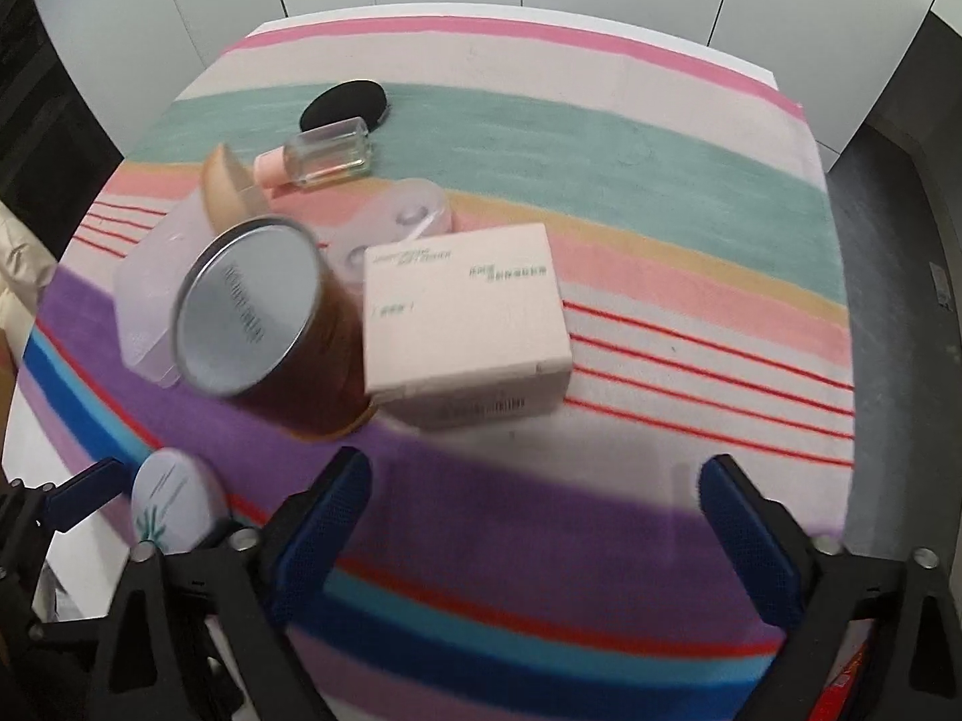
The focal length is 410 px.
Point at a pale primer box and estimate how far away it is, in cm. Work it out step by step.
Pixel: (467, 340)
Edge pixels: (364, 342), (562, 315)
Size in pixels = √((562 - 364)² + (342 - 315)²) = 200 px
Physical size ≈ 5.0 cm
Depth = focal length × physical size / size in pixels = 410 × 5.0 / 200 = 10.2 cm
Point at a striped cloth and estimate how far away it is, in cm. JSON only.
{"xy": [530, 608], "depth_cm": 11.6}
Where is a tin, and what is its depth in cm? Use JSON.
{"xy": [266, 331], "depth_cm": 9.0}
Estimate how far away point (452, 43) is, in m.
0.241
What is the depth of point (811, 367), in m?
0.152
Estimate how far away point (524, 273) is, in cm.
10.5
